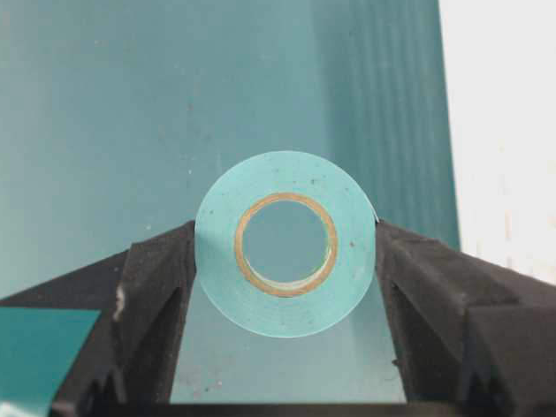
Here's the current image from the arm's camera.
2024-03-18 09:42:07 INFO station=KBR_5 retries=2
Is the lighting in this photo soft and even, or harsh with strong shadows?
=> Soft and fairly even
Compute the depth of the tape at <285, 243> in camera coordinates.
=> ~254mm
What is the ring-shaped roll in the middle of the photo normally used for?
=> It is tape, normally used for sticking or sealing things.
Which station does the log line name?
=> The log line names station KBR_5.
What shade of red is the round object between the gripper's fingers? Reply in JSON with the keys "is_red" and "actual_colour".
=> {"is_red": false, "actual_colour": "pale blue-green"}
